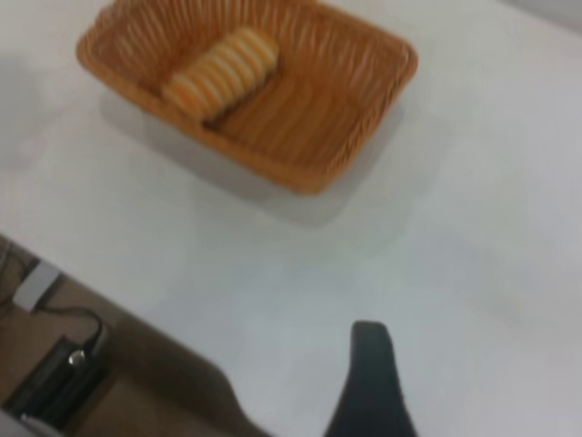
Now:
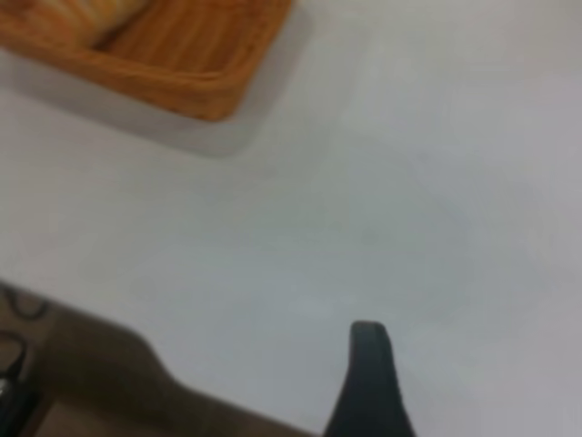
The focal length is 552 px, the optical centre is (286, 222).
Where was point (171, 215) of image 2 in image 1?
[259, 274]
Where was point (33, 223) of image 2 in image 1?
[147, 265]
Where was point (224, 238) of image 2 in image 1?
[301, 302]
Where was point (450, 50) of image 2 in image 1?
[530, 152]
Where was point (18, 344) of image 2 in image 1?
[96, 322]
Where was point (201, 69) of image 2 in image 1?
[301, 147]
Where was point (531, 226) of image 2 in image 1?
out of view
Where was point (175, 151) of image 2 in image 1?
[270, 217]
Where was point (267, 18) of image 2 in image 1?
[367, 123]
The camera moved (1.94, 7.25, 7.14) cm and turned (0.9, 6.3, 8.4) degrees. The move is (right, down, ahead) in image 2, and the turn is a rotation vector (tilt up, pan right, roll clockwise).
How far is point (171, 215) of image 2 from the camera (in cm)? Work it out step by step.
Same point in image 1: (259, 274)
Lens distortion: small
With the camera's turn undone = (259, 274) rotated by (-0.9, -6.3, -8.4) degrees = (206, 291)
Parallax in y = 291 - 215 = 76 px
Pixels from centre = 291 - 222 = 69 px
Depth = (focal length × move down - pixels from centre × move ahead) / parallax = (552 × 7.25 - 69 × 7.14) / 76 = (4002 - 492.66) / 76 = 3509.34 / 76 = 46.2 cm
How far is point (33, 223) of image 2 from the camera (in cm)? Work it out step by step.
Same point in image 1: (147, 265)
Lens distortion: small
With the camera's turn undone = (147, 265) rotated by (-0.9, -6.3, -8.4) degrees = (89, 300)
Parallax in y = 300 - 223 = 77 px
Pixels from centre = 300 - 222 = 78 px
Depth = (focal length × move down - pixels from centre × move ahead) / parallax = (552 × 7.25 - 78 × 7.14) / 77 = (4002 - 556.92) / 77 = 3445.08 / 77 = 44.7 cm
